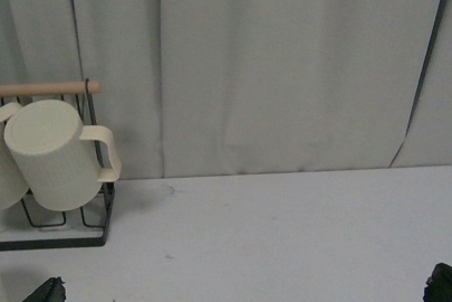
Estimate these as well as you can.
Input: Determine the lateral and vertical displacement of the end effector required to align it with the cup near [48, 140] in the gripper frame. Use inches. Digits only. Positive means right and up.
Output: (-5.7, -4.3)
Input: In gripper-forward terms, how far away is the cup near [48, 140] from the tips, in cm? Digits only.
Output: 31.0
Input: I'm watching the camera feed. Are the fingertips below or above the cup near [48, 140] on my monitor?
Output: below
